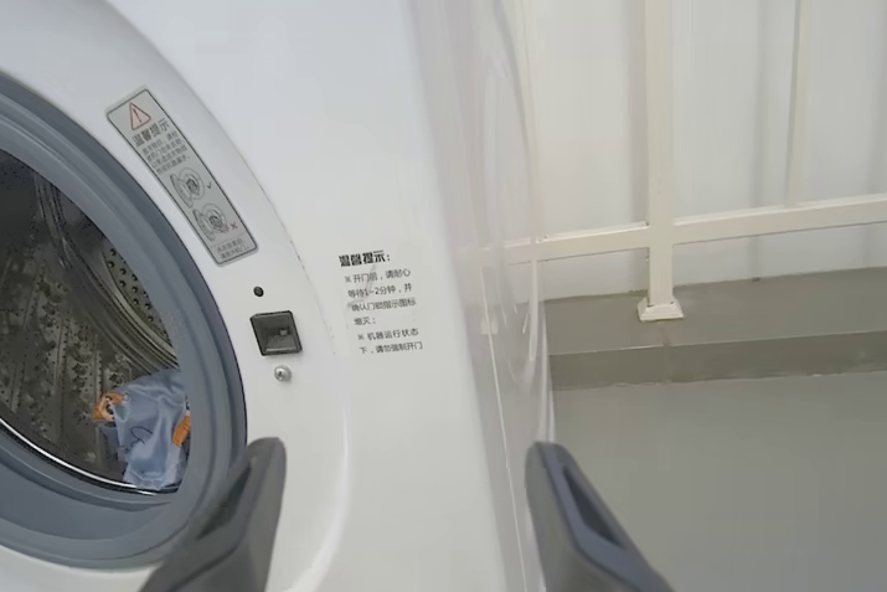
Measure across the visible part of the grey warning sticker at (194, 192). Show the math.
Actual size ≈ 8.1 cm
Edge pixels: (125, 99), (242, 255)
Apparent size = √((242 − 125)² + (255 − 99)²) = 195 px
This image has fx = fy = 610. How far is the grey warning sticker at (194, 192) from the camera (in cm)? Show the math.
Depth = focal length × actual size ÷ apparent size = 610 × 8.1 ÷ 195 = 25.3 cm
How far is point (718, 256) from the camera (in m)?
1.076
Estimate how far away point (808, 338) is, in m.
0.956
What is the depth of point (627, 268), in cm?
103.9
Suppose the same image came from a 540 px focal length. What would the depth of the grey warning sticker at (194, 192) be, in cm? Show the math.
Depth = focal length × actual size ÷ apparent size = 540 × 8.1 ÷ 195 = 22.4 cm
